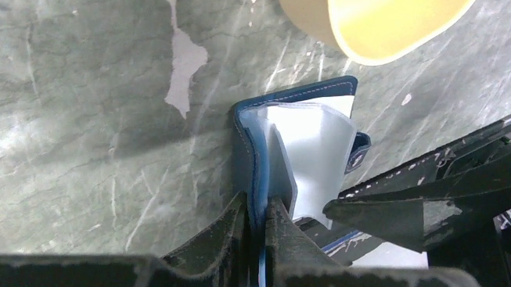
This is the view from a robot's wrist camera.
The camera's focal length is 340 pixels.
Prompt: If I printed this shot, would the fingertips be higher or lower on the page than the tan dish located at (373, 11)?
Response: lower

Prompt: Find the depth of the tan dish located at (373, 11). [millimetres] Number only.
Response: 169

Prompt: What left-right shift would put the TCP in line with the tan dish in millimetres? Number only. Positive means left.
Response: -55

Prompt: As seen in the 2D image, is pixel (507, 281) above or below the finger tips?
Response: below

